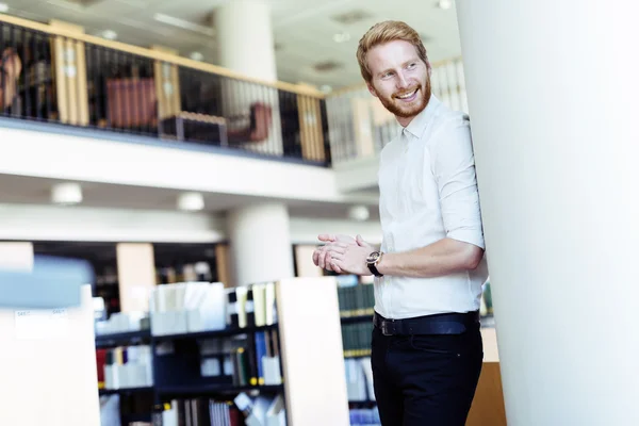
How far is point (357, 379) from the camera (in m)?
6.230
